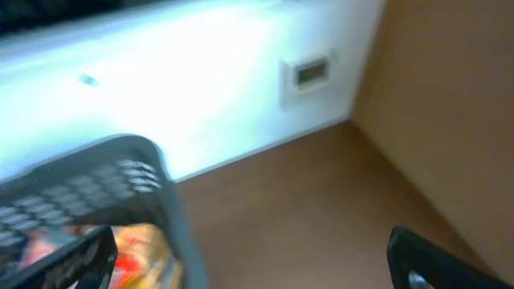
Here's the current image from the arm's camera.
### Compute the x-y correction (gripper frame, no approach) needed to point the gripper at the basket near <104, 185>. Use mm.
Left: 247 mm, then down: 168 mm

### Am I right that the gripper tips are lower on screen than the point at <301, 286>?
No

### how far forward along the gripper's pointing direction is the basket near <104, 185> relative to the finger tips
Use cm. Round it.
Around 28 cm

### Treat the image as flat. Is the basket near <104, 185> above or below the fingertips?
Above

